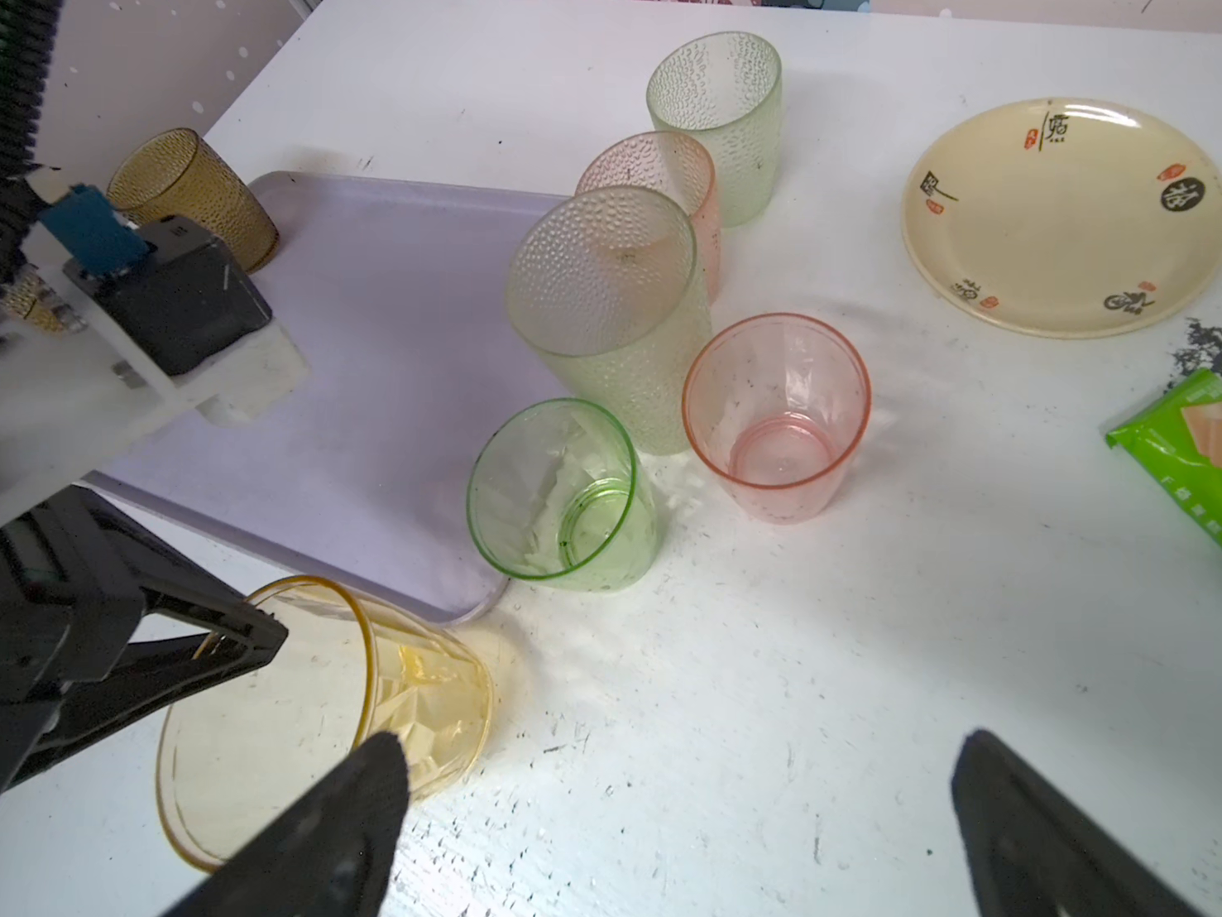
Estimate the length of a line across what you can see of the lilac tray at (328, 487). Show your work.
Physical size ≈ 27.8 cm
Edges: (283, 564), (427, 183)
Apparent size = √((427 − 283)² + (564 − 183)²) = 407 px
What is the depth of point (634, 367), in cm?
21.3
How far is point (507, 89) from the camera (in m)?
0.471
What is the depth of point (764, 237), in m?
0.350
